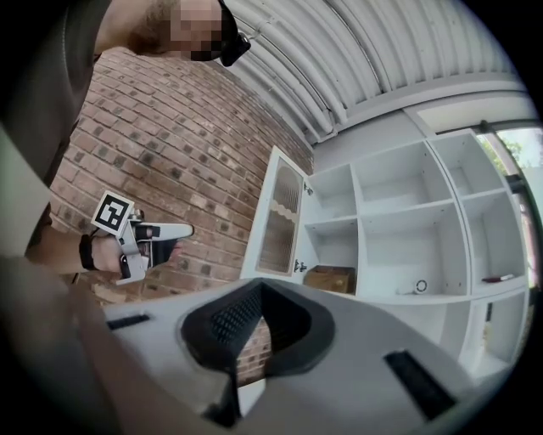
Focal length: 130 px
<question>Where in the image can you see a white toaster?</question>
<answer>Can't see any white toaster</answer>
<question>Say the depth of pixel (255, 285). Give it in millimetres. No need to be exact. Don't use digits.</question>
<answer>Ninety-six millimetres</answer>
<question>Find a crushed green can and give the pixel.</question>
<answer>Crushed green can not found</answer>
